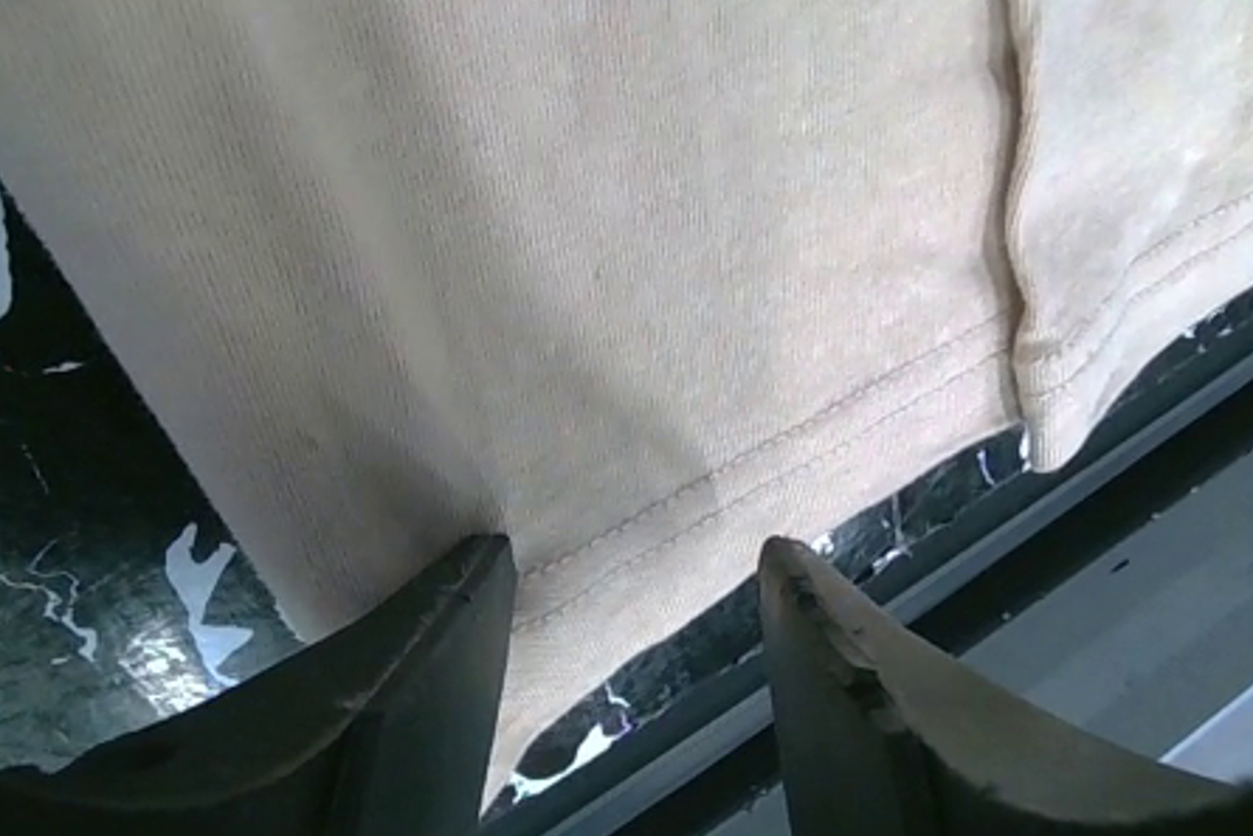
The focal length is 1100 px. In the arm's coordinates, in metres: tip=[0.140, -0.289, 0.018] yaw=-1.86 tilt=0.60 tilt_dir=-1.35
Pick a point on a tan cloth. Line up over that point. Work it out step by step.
Tan cloth: at (505, 128)
Spot straight below the gripper: (598, 540)
Gap right in the picture ~ -0.011 m
Gap up in the picture ~ 0.060 m
Picture right, in the arm's axes = (cos(yaw), sin(yaw)) = (cos(-1.86), sin(-1.86)) = (-0.285, -0.958)
Picture up, in the arm's axes = (-sin(yaw), cos(yaw)) = (0.958, -0.285)
Move = gap right * picture right + gap up * picture up = -0.011 * (-0.285, -0.958) + 0.060 * (0.958, -0.285) = (0.061, -0.007) m
Target = tip + move = (0.140, -0.289) + (0.061, -0.007) = (0.201, -0.296) m
Length of the move = sqrt(0.061**2 + (-0.007)**2) = 0.061 m
Lined up already (within 0.02 m)? 0.061 >= 0.02, so no
